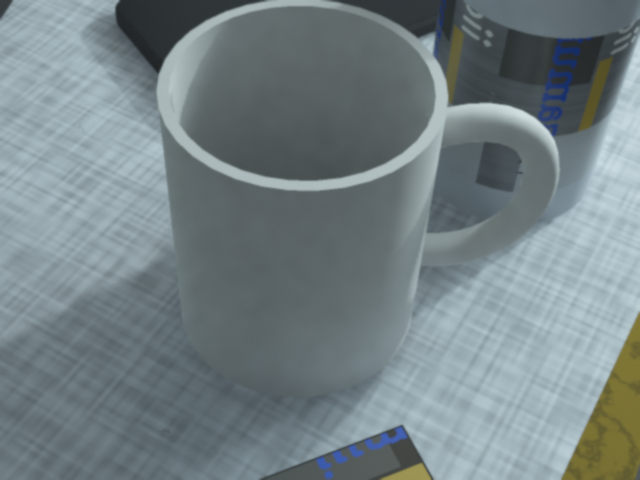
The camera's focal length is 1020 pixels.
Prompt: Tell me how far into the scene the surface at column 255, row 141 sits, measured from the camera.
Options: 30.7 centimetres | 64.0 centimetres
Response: 30.7 centimetres

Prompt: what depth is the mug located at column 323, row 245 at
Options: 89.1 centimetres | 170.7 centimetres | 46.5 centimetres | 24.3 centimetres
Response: 24.3 centimetres

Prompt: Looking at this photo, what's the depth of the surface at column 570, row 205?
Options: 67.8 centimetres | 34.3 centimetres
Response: 34.3 centimetres

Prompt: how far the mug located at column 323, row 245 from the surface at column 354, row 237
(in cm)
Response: 0.8 centimetres

